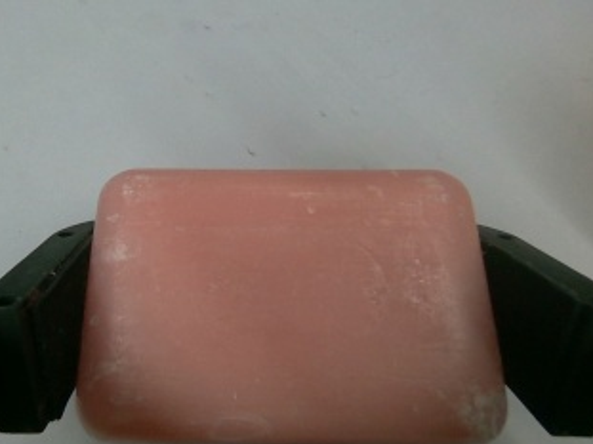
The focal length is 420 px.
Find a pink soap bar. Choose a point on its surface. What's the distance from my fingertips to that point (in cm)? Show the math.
Where the fingertips would meet: at (276, 252), depth ≈ 11.2 cm
Pink soap bar: at (290, 319), depth ≈ 7.2 cm
Forward = object depth - fingertip depth = 7.2 - 11.2 = -4.0 cm
Right of the fingertips ≈ -0.1 cm
Down from the fingertips ≈ 0.9 cm
Total distance = sqrt(forward^2 + right^2 + down^2) = sqrt((-4.0)^2 + (-0.1)^2 + 0.9^2) = 4.1 cm
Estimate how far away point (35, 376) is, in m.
0.065
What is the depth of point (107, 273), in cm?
7.6
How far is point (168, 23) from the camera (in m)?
0.146
